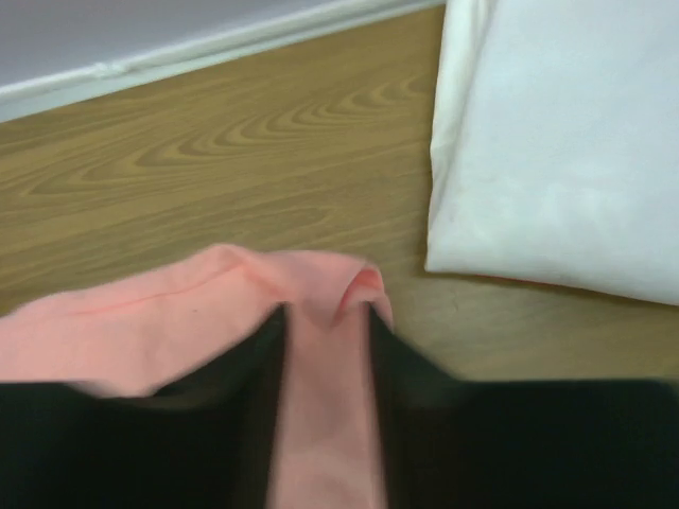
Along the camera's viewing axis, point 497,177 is 235 mm out.
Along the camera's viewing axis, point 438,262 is 243 mm out.
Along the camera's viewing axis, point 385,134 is 302 mm out.
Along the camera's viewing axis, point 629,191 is 225 mm out.
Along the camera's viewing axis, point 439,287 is 283 mm out.
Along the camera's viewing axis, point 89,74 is 336 mm out.
